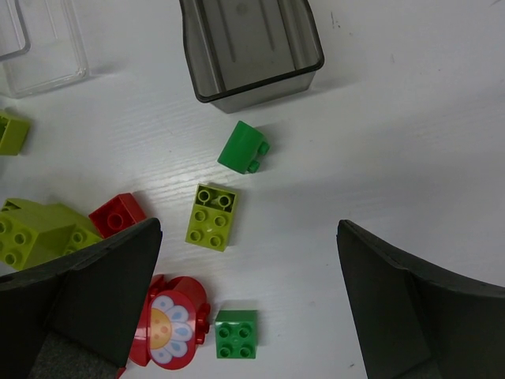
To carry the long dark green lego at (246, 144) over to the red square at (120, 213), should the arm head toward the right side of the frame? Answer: No
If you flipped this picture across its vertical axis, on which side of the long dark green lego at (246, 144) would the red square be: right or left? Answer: Right
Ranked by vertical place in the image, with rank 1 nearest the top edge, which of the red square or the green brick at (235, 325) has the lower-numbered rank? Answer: The red square
